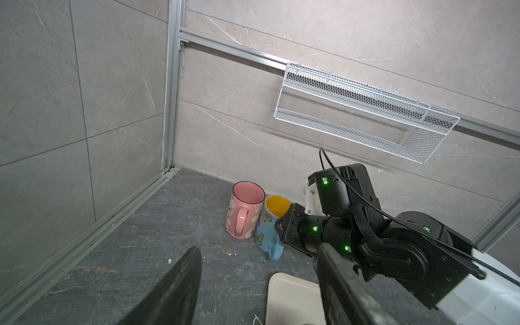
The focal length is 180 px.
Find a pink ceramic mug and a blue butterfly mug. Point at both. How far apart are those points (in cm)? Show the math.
Pink ceramic mug: pixel (241, 225), depth ≈ 39.8 cm
Blue butterfly mug: pixel (277, 204), depth ≈ 49.2 cm
Gap in the image plane ≈ 9.0 cm
Depth gap = 49.2 − 39.8 = 9.4 cm
Distance = √(gap in the image plane² + depth gap²) = √(9.0² + 9.4²) = 13.0 cm
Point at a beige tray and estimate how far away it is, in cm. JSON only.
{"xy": [295, 307], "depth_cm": 37.1}
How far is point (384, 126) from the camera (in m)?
0.59
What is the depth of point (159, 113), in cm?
60.3
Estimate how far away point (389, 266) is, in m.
0.19
